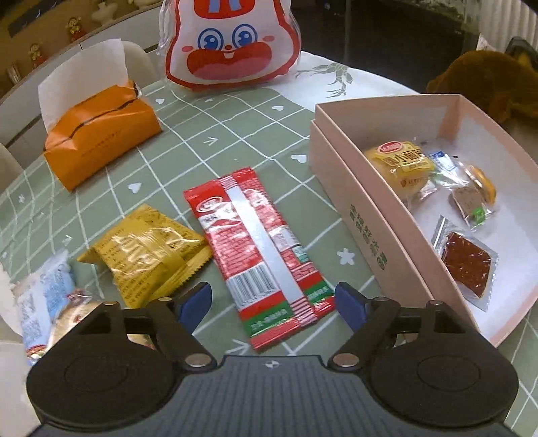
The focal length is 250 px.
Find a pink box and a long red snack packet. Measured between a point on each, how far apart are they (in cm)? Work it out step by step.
Pink box: at (331, 140), depth ~ 17.1 cm
Long red snack packet: at (279, 291), depth ~ 15.8 cm
Gap across the image ~ 11.2 cm
Depth gap = 17.1 - 15.8 = 1.3 cm
Total distance = sqrt(gap across the image**2 + depth gap**2) = sqrt(11.2**2 + 1.3**2) = 11.3 cm
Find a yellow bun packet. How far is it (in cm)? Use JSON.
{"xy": [152, 254], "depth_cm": 16.0}
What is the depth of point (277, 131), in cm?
26.6
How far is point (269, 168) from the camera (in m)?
0.233
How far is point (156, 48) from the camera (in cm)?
81.3
